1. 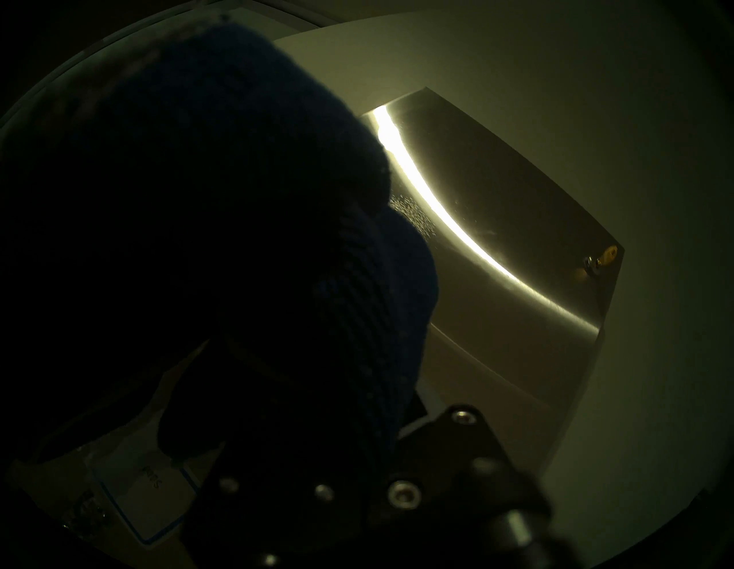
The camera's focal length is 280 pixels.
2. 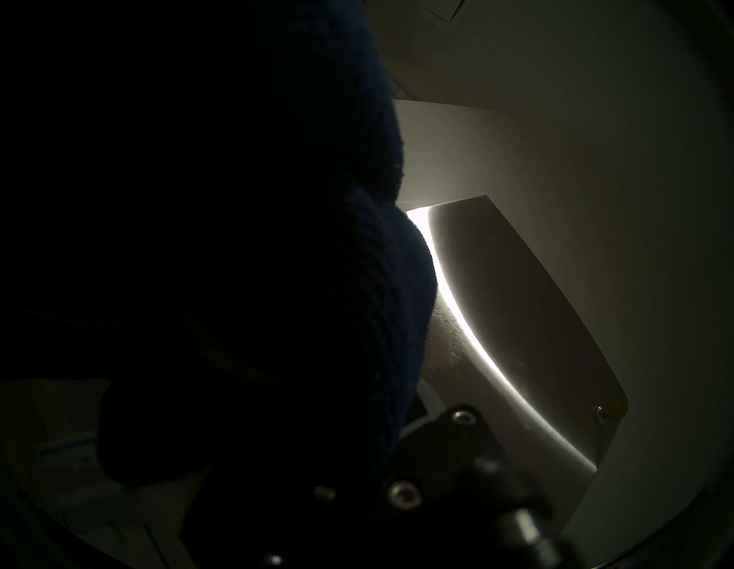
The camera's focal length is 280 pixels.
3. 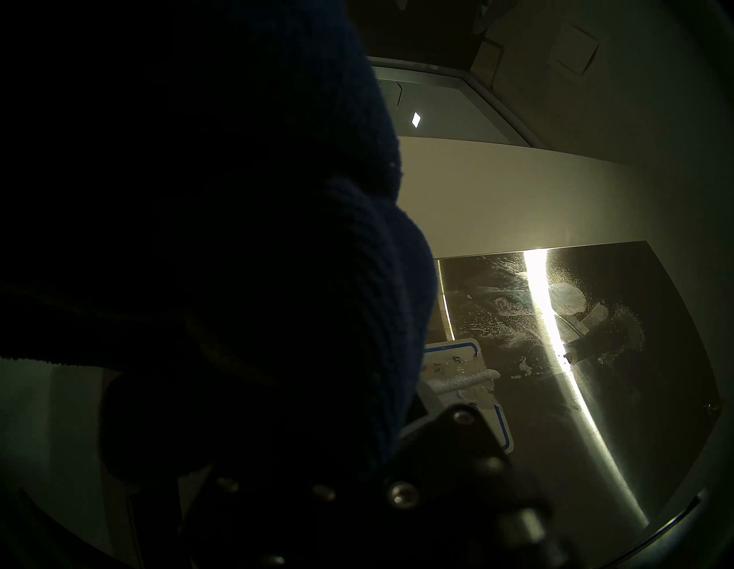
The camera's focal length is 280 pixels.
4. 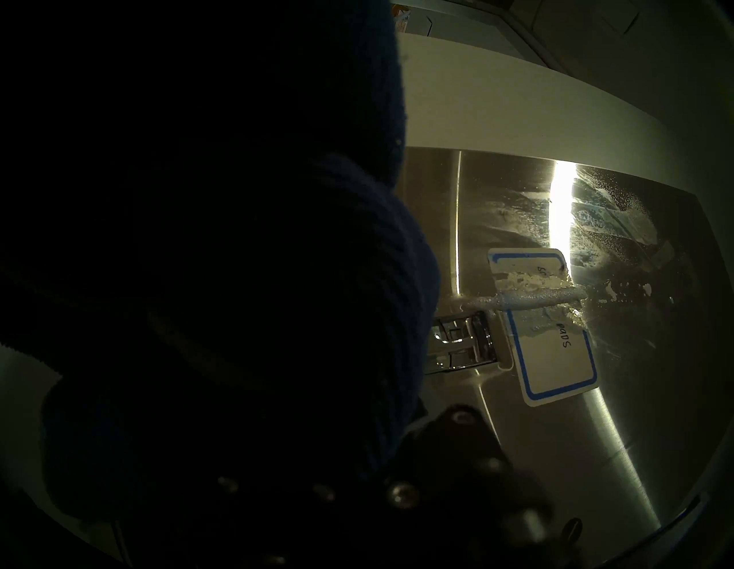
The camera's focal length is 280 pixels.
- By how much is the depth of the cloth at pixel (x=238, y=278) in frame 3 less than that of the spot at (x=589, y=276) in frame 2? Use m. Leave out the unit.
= 0.361
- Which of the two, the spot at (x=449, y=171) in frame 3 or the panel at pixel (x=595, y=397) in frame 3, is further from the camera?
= spot at (x=449, y=171) in frame 3
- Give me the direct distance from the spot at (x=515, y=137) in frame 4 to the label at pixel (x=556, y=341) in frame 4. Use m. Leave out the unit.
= 0.251
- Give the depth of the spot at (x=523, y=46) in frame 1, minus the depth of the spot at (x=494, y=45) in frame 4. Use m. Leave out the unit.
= -0.990
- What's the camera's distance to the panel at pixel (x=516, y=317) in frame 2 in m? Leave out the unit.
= 0.251
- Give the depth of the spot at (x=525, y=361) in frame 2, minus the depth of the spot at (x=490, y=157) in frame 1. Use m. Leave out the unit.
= -0.050
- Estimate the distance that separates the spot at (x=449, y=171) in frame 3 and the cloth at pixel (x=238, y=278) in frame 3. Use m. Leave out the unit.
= 0.446
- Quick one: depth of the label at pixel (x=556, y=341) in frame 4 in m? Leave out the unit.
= 0.140
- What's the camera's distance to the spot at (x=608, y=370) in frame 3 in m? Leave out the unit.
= 0.220
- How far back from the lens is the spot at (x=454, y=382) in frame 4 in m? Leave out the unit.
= 0.123
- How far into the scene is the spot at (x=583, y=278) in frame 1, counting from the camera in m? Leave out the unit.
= 0.231
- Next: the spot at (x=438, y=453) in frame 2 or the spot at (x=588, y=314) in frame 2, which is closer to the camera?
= spot at (x=438, y=453) in frame 2
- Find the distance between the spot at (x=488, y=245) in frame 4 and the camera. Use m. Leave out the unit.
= 0.155
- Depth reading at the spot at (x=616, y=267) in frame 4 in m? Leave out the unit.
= 0.170
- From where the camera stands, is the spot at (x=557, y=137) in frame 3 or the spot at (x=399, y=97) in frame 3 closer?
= spot at (x=557, y=137) in frame 3
